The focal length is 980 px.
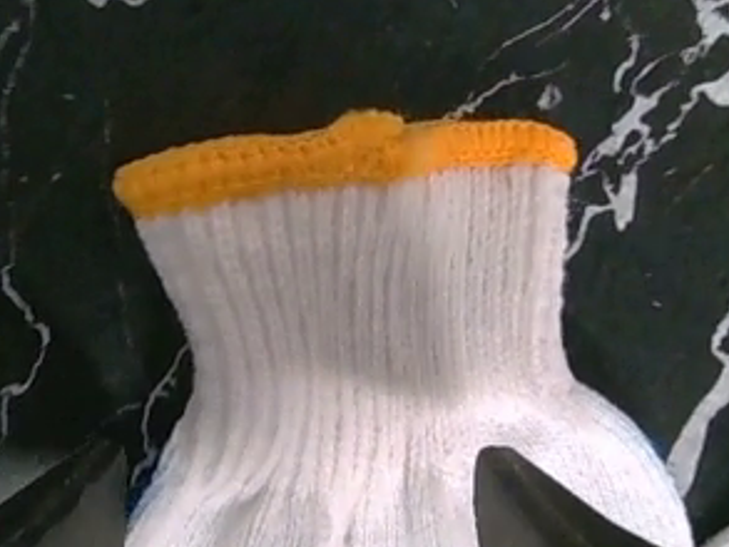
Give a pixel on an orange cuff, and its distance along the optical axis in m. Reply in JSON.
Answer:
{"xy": [349, 157], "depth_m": 0.135}

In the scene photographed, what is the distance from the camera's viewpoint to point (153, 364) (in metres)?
0.152

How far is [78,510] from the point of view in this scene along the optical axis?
0.114 m

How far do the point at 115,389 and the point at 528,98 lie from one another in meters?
0.083

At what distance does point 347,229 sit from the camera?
5.45 inches

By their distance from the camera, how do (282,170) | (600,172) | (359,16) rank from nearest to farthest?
1. (282,170)
2. (359,16)
3. (600,172)

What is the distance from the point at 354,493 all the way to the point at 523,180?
0.057 m

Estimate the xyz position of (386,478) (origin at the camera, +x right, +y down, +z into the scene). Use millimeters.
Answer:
(4, 34, 161)

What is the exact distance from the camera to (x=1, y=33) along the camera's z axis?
0.134 metres

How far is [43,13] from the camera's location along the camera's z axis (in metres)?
0.136

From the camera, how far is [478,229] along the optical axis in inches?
5.97

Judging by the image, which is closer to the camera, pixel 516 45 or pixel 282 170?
pixel 282 170

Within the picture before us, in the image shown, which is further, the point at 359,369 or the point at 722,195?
the point at 722,195

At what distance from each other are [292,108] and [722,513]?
12.6 cm

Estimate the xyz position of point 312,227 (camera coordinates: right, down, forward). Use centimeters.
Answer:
(-0.7, -0.6, 13.6)

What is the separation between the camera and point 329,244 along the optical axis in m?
0.138

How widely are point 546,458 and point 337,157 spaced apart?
0.068m

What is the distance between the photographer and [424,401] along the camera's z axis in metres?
0.158
